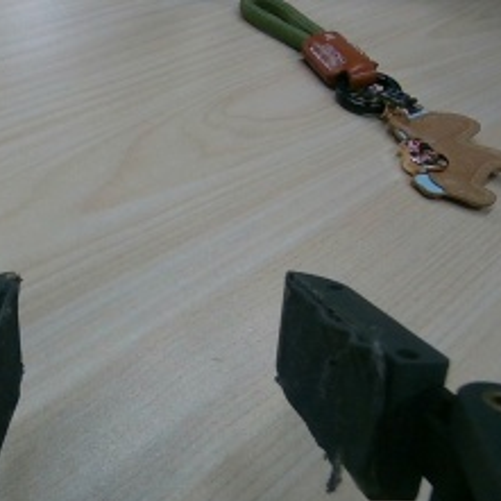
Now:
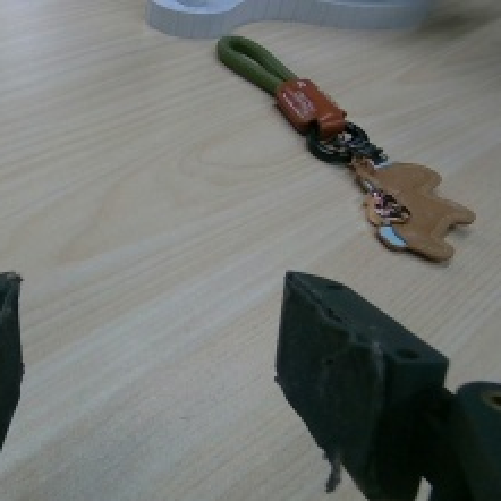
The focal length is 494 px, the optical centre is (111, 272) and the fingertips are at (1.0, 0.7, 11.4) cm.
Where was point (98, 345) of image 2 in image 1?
[125, 290]
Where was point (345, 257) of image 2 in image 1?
[380, 205]
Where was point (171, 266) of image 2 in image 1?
[199, 214]
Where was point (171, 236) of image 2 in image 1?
[198, 186]
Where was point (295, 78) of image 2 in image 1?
[323, 31]
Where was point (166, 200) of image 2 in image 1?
[193, 151]
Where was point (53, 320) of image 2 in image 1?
[79, 266]
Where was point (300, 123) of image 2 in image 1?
[328, 75]
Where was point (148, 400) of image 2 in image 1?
[178, 342]
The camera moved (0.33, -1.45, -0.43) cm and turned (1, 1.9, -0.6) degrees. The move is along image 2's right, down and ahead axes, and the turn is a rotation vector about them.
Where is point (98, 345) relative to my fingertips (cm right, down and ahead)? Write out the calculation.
Same point in image 1: (125, 290)
Lens distortion: small
Without the rotation = (125, 290) rotated by (-1, -1.9, 0.6) degrees = (108, 299)
Parallax in y = 299 - 345 = -46 px
Pixels from centre = 299 - 272 = 27 px
Depth = (focal length * move down - pixels from centre * move ahead) / parallax = (494 * (-1.45) - 27 * (-0.43)) / (-46) = (-716.3 - (-11.61)) / (-46) = -704.69 / (-46) = 15.3 cm
Right of the camera = (x - centre x) * depth / focal length = (98 - 111) * 15.3 / 494 = -0.4 cm
Down from the camera = (y - centre y) * depth / focal length = (345 - 272) * 15.3 / 494 = 2.3 cm
From the fingertips = (right, down, depth) - fingertips = (-0.4, 2.3, 15.3) - (1.0, 0.7, 11.4) = (-1.4, 1.6, 3.9) cm
Would closing now pinch that exact spot? no
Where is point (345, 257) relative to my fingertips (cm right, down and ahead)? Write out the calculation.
Same point in image 1: (380, 205)
Lens distortion: small
Without the rotation = (380, 205) rotated by (-1, -1.9, 0.6) degrees = (359, 218)
Parallax in y = 218 - 257 = -39 px
Pixels from centre = 218 - 272 = -54 px
Depth = (focal length * move down - pixels from centre * move ahead) / parallax = (494 * (-1.45) - (-54) * (-0.43)) / (-39) = (-716.3 - 23.22) / (-39) = -739.52 / (-39) = 19.0 cm
Right of the camera = (x - centre x) * depth / focal length = (345 - 111) * 19.0 / 494 = 9.0 cm
Down from the camera = (y - centre y) * depth / focal length = (257 - 272) * 19.0 / 494 = -0.6 cm
From the fingertips = (right, down, depth) - fingertips = (9.0, -0.6, 19.0) - (1.0, 0.7, 11.4) = (8.0, -1.3, 7.6) cm
Would closing now pinch that exact spot? no
